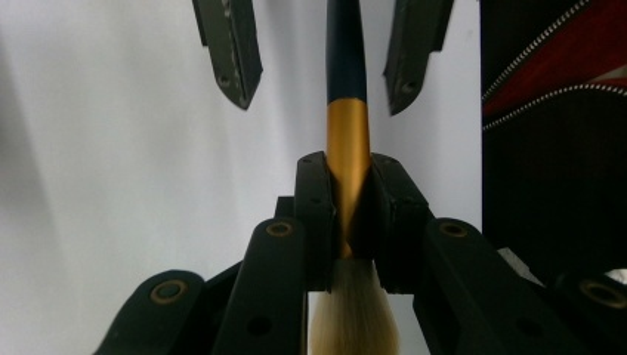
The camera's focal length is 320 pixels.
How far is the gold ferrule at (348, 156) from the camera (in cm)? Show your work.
Real size ≈ 4.6 cm
Opposite edges: (348, 99), (348, 256)
Size in pixels = 256 - 99 = 157 px
Depth = focal length · real size / size in pixels = 320 · 4.6 / 157 = 9.4 cm
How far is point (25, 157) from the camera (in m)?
0.171
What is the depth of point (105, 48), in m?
0.166
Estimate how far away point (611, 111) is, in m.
0.178
